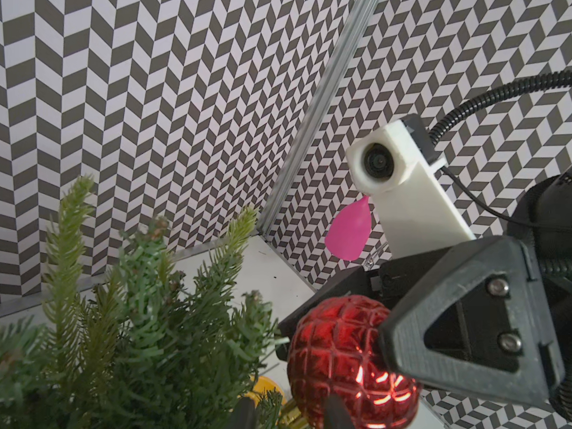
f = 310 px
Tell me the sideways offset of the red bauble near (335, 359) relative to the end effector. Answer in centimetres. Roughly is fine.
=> 3 centimetres right
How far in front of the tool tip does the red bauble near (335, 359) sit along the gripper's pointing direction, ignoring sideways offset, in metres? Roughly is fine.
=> roughly 0.02 metres
